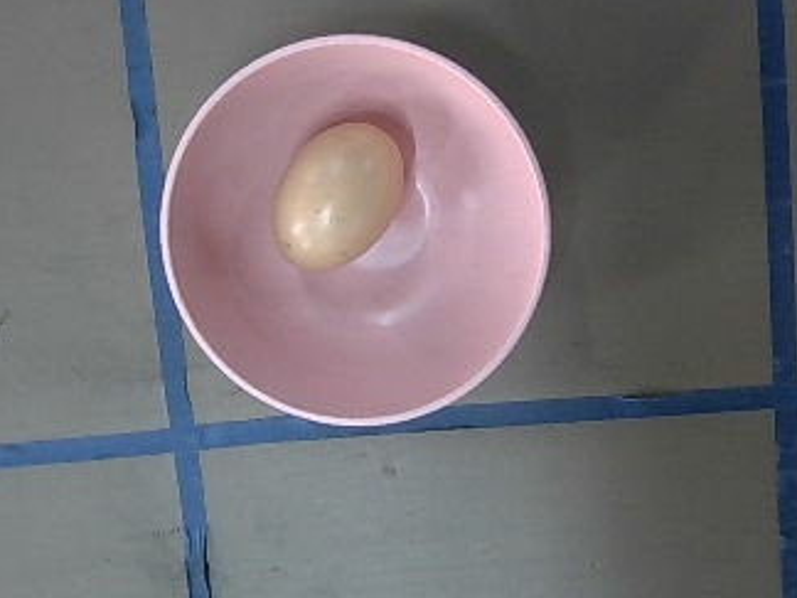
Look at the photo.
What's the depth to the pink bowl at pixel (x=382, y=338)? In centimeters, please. I'd say 43.3 centimeters.
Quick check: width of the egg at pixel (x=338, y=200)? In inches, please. I'd estimate 1.6 inches.
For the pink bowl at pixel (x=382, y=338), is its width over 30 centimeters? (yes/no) No.
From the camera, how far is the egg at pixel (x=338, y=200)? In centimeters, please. The depth is 41.1 centimeters.
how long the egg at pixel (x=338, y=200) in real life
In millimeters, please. About 58 millimeters.
